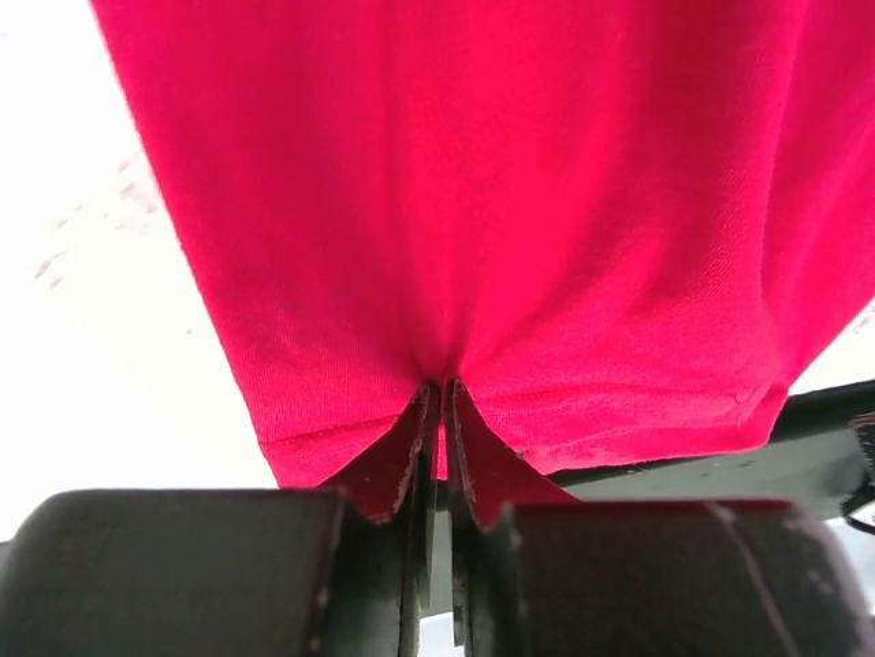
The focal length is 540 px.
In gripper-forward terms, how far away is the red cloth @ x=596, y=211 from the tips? 1.9 cm or so.
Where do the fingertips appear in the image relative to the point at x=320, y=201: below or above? In the image, the fingertips are below the point at x=320, y=201.
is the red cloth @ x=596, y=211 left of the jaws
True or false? false
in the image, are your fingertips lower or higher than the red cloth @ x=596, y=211 The fingertips are lower in the image.
